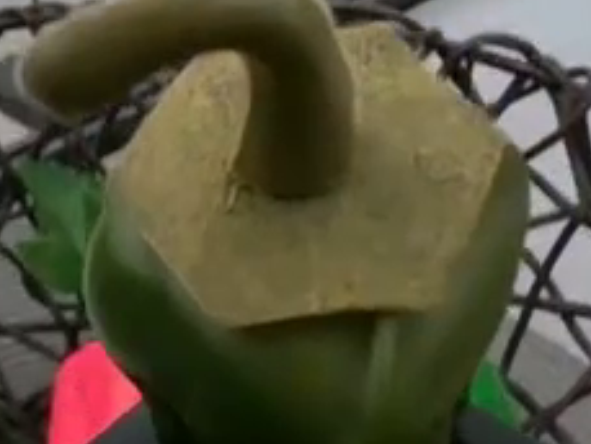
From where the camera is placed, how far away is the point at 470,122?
7.6 centimetres

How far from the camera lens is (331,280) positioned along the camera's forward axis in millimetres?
69

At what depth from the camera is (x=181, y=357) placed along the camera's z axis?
0.070 meters

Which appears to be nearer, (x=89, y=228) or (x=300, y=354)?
(x=300, y=354)

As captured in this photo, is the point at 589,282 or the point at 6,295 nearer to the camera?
the point at 6,295

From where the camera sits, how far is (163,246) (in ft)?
0.230

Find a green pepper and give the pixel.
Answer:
[303, 318]

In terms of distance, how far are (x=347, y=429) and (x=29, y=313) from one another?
0.221 m

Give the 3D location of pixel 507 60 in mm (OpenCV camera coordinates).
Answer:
(55, -42, 233)

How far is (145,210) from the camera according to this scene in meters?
0.072

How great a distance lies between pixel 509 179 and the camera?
0.247 ft

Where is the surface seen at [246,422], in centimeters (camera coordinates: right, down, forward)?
(-0.4, 1.7, 7.0)

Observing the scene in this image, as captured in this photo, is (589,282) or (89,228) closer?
(89,228)

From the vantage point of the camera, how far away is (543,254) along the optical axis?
34.7 cm

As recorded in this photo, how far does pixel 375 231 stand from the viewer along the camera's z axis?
7.1 centimetres
